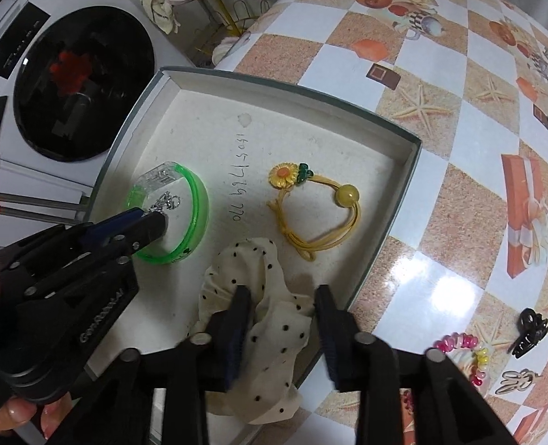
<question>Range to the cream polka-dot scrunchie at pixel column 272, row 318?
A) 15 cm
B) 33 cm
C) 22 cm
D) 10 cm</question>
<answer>D</answer>
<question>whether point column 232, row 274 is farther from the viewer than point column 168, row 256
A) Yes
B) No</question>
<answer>B</answer>
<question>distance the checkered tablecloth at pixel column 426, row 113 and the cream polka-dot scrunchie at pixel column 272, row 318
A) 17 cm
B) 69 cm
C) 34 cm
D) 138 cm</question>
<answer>A</answer>
